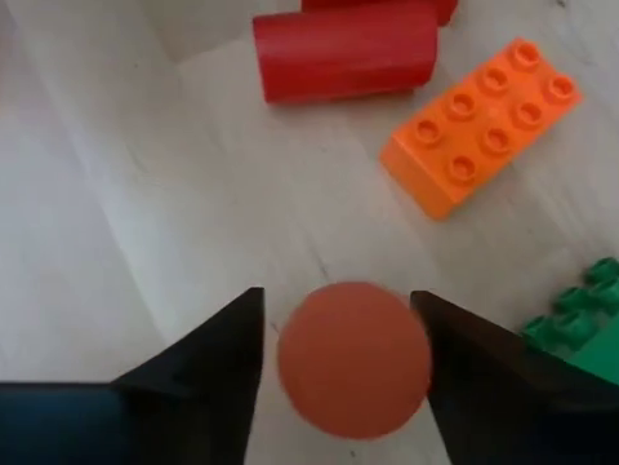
The estimated depth of the orange brick @ (x=479, y=123) from the camera is 14.0 cm.
The orange brick @ (x=479, y=123) and the red round block @ (x=352, y=359) sit about 9.9 cm from each other.
Of the pair the red round block @ (x=352, y=359) and the point at (x=210, y=151), the one farther out is the point at (x=210, y=151).
The picture puts the point at (x=97, y=299) at a depth of 13.4 cm.
The real-world distance between the red cylinder @ (x=346, y=52) and the point at (x=210, y=151) is approximately 5.8 cm.
From the lens, the red cylinder @ (x=346, y=52) is about 13.9 cm away.
distance from the point at (x=495, y=226) to the point at (x=226, y=84) is roughly 11.4 cm
